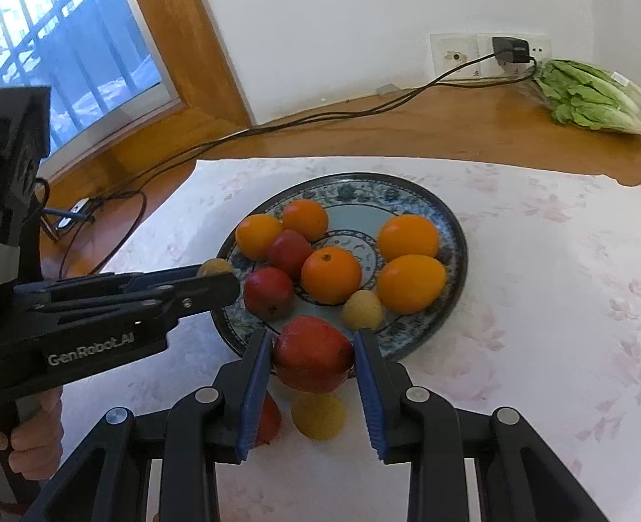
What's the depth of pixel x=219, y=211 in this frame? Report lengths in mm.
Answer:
307
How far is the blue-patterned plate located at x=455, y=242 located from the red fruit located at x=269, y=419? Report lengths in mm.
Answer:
150
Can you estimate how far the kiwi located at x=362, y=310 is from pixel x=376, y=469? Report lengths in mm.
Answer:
85
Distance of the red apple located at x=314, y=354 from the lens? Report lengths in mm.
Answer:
111
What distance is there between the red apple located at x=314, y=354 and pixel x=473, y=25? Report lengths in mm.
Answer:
571
